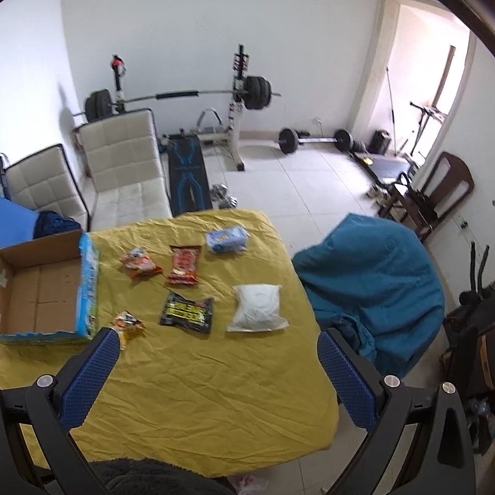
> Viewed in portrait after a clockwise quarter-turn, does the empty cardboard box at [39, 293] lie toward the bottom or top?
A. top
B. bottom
A
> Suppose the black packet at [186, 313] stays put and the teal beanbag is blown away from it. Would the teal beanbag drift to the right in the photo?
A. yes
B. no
A
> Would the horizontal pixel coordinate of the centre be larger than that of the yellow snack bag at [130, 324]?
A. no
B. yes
B
